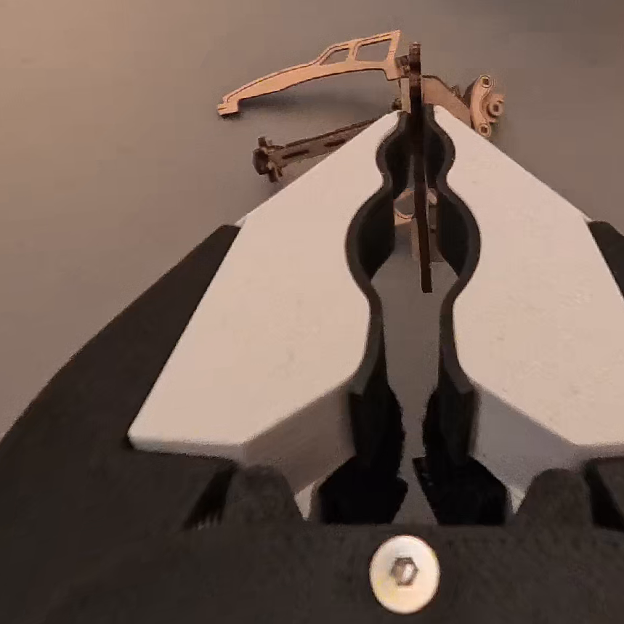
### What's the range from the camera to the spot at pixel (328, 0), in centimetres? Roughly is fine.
24 centimetres

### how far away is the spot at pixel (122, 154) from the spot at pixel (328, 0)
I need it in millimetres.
109 millimetres

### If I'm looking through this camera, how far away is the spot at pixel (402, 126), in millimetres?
117 millimetres

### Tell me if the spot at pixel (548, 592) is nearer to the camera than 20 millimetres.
no

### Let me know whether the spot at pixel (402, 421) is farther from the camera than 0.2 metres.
yes

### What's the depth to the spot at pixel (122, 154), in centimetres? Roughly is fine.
23 centimetres

